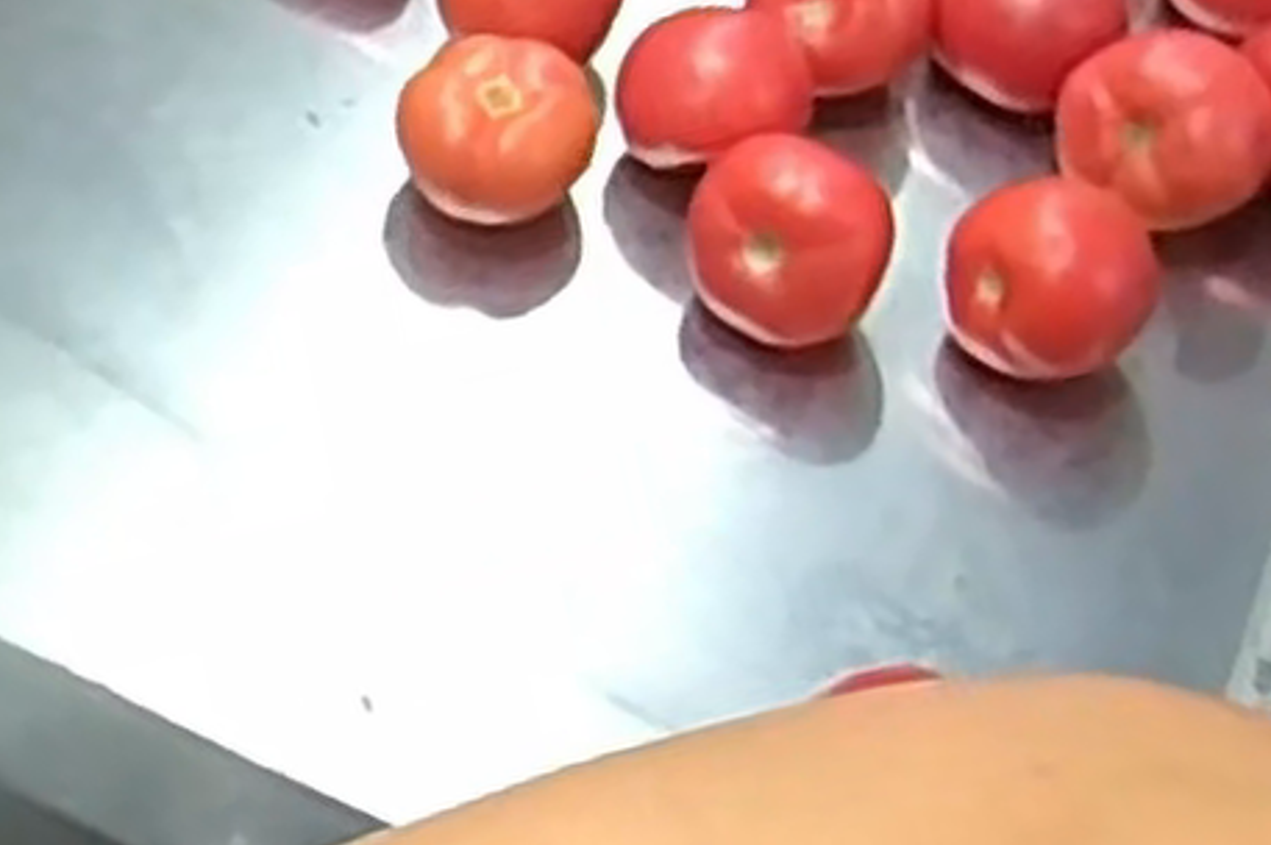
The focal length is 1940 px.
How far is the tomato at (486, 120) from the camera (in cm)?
70.7
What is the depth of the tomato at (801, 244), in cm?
66.7
